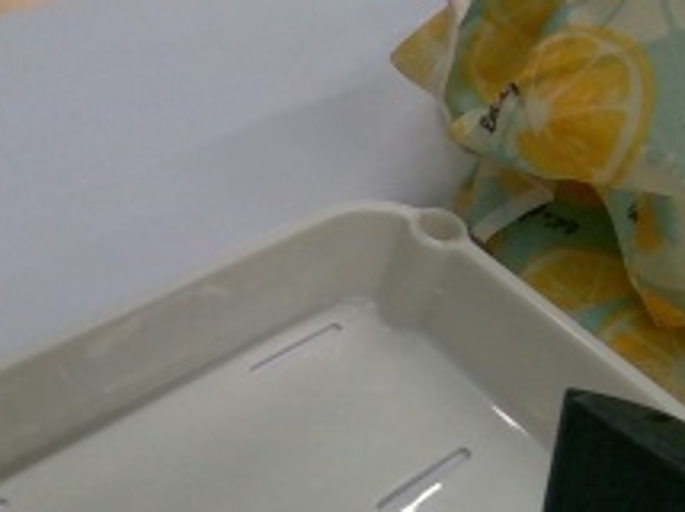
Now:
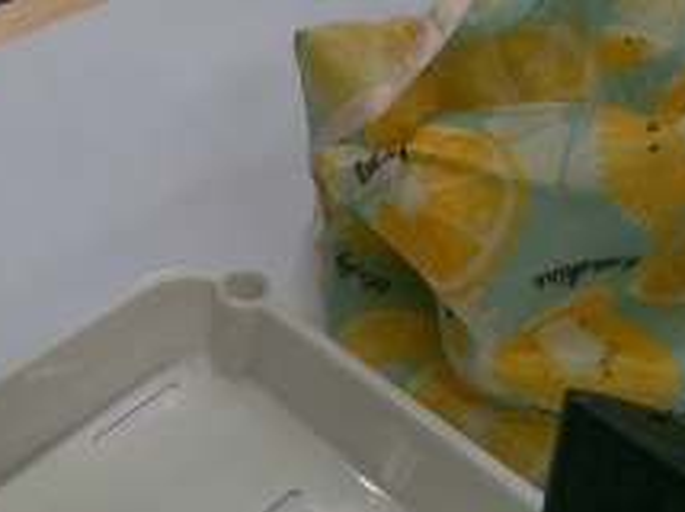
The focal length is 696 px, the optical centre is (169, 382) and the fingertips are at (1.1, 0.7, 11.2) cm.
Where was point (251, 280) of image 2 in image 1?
[445, 220]
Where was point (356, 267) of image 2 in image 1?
[540, 209]
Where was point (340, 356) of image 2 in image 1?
[533, 299]
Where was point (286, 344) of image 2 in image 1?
[476, 289]
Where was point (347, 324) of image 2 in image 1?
[531, 262]
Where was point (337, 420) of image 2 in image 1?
[521, 379]
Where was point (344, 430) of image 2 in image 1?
[527, 390]
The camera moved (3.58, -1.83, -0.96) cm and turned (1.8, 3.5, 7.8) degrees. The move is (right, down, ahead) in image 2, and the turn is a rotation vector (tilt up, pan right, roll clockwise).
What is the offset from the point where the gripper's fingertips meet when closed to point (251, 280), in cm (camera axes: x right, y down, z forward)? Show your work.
Same point in image 1: (445, 220)
Lens distortion: small
Corrected for the turn = (445, 220) rotated by (-1.8, -3.5, -7.8) degrees = (373, 214)
Parallax in x = 373 − 251 = 122 px
Pixels from centre = 373 − 169 = 204 px
Depth = (focal length × move right − pixels from centre × move ahead) ÷ parallax = (696 × 3.58 − 204 × (-0.96)) ÷ 122 = (2491.68 − (-195.84)) ÷ 122 = 2687.52 ÷ 122 = 22.0 cm
Right of the camera = (x − centre x) × depth ÷ focal length = (251 − 169) × 22.0 ÷ 696 = 2.6 cm
Down from the camera = (y − centre y) × depth ÷ focal length = (280 − 382) × 22.0 ÷ 696 = -3.2 cm
From the fingertips = (right, down, depth) − fingertips = (2.6, -3.2, 22.0) − (1.1, 0.7, 11.2) = (1.5, -3.9, 10.8) cm
Between the fingers? no
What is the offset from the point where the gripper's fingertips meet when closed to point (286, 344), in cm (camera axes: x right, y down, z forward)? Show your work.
Same point in image 1: (476, 289)
Lens distortion: small
Corrected for the turn = (476, 289) rotated by (-1.8, -3.5, -7.8) degrees = (412, 276)
Parallax in x = 412 − 286 = 126 px
Pixels from centre = 412 − 169 = 243 px
Depth = (focal length × move right − pixels from centre × move ahead) ÷ parallax = (696 × 3.58 − 243 × (-0.96)) ÷ 126 = (2491.68 − (-233.28)) ÷ 126 = 2724.96 ÷ 126 = 21.6 cm
Right of the camera = (x − centre x) × depth ÷ focal length = (286 − 169) × 21.6 ÷ 696 = 3.6 cm
Down from the camera = (y − centre y) × depth ÷ focal length = (344 − 382) × 21.6 ÷ 696 = -1.2 cm
From the fingertips = (right, down, depth) − fingertips = (3.6, -1.2, 21.6) − (1.1, 0.7, 11.2) = (2.5, -1.9, 10.4) cm
Between the fingers? no
